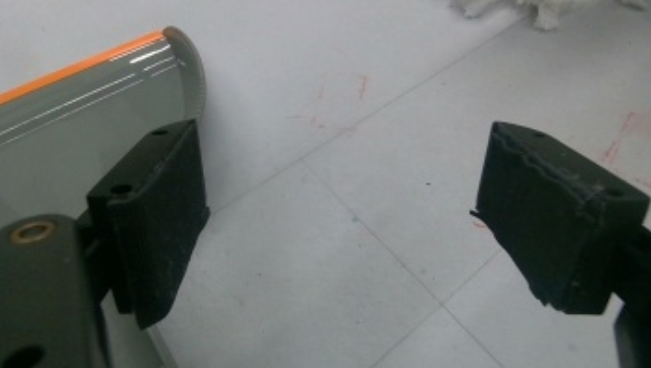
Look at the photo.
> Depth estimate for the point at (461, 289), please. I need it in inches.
6.4 inches
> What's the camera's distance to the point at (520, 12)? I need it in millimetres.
262 millimetres
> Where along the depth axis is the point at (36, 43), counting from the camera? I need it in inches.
10.0 inches
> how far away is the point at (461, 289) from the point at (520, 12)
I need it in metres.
0.198 metres
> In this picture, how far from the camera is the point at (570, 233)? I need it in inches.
3.1 inches
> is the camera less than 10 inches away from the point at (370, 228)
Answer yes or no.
Yes
